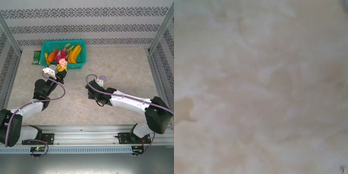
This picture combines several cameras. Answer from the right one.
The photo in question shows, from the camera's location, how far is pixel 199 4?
306 millimetres

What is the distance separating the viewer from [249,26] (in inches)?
11.08

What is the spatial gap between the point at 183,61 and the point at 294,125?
133 millimetres

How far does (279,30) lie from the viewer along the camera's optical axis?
0.891 ft

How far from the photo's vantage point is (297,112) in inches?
9.62

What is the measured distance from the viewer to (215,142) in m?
0.255

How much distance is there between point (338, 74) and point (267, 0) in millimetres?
103

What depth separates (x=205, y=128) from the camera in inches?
10.30

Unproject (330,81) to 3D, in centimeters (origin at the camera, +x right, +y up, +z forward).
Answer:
(5.7, 0.5, 24.5)

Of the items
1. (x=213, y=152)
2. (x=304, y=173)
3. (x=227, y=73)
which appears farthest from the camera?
(x=227, y=73)

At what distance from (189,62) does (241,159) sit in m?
0.115

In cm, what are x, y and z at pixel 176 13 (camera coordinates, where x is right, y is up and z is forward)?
(-9.5, 8.2, 31.1)

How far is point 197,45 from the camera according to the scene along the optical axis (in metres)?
0.291

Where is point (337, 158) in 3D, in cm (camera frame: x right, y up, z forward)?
(5.9, -5.6, 22.5)

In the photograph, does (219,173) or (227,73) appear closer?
(219,173)

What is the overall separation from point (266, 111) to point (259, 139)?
26 millimetres

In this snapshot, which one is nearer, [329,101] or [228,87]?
[329,101]

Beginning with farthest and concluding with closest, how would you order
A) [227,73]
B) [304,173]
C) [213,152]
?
1. [227,73]
2. [213,152]
3. [304,173]

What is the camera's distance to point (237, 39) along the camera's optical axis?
0.280 m

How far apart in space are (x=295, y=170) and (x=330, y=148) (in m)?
0.033

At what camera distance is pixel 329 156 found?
0.746 ft

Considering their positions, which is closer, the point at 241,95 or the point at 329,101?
the point at 329,101

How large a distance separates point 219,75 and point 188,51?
4.8 cm
